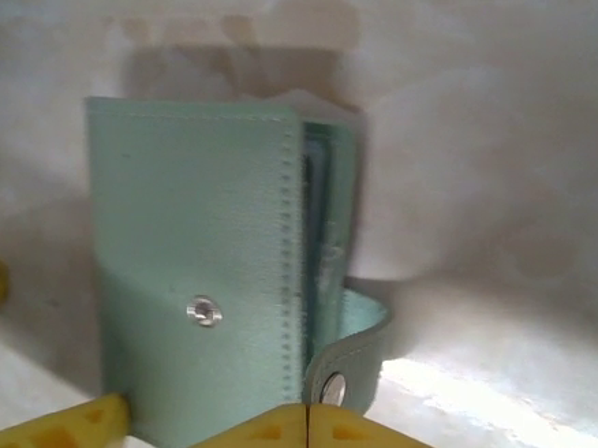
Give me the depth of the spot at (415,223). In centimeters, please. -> 12.9 cm.
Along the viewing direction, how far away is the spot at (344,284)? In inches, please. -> 5.5 in.
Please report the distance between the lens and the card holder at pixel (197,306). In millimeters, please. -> 138 mm.
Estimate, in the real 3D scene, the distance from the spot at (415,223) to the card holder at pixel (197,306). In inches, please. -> 2.3 in.
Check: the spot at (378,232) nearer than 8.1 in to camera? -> Yes.
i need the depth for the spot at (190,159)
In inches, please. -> 5.1 in.
